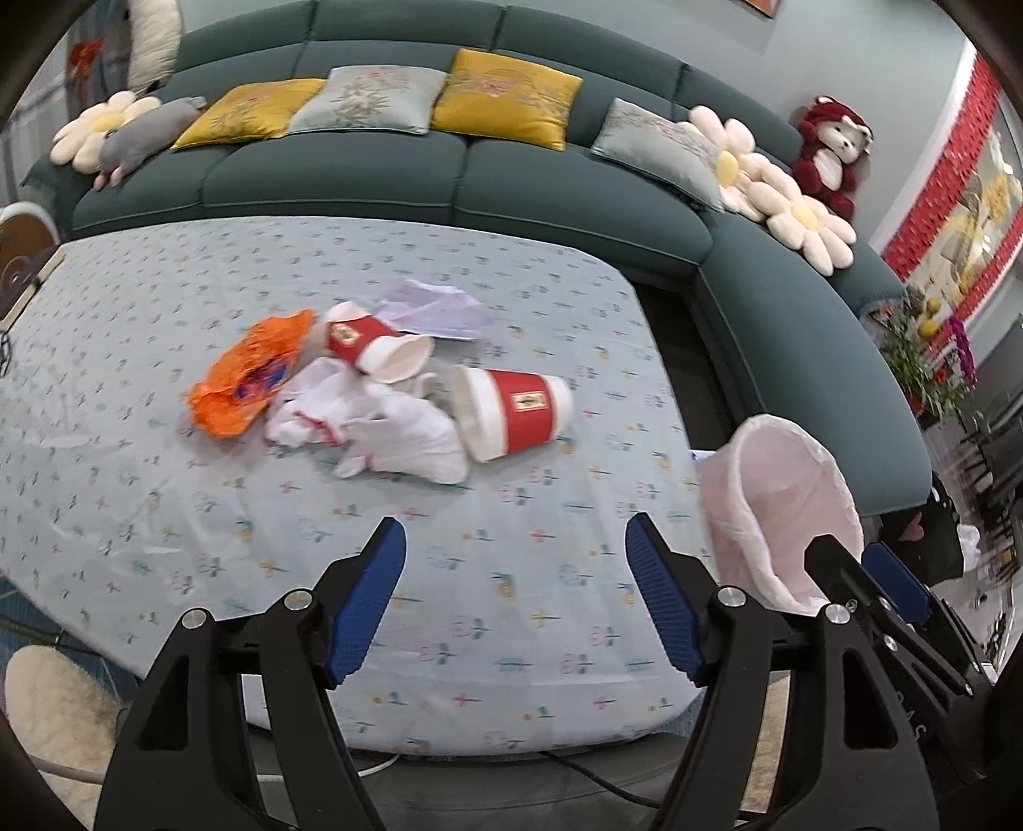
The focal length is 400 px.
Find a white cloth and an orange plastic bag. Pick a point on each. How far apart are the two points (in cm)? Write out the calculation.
White cloth: pixel (417, 307), depth ≈ 36.9 cm
Orange plastic bag: pixel (240, 385), depth ≈ 28.7 cm
Difference across the image ≈ 16.7 cm
Depth difference = 36.9 - 28.7 = 8.2 cm
Distance = √(difference across the image² + depth difference²) = √(16.7² + 8.2²) = 18.6 cm
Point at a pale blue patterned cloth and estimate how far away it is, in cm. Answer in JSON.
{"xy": [516, 636], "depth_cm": 24.2}
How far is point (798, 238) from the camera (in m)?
1.054
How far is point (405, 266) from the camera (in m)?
0.444
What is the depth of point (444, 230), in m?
0.513
